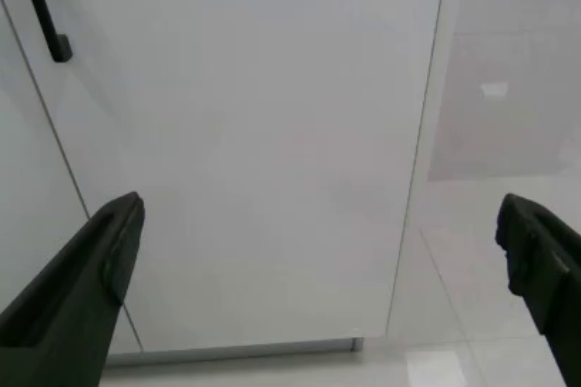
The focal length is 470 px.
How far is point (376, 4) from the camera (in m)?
0.41
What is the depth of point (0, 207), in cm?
53.3
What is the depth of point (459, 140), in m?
1.20
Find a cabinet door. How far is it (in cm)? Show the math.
Location: (251, 133)
Edges: (67, 156), (412, 156)
Size in pixels = 412 − 67 = 345 px
Real size ≈ 37.1 cm
Depth = focal length × real size ÷ size in pixels = 470 × 37.1 ÷ 345 = 50.5 cm
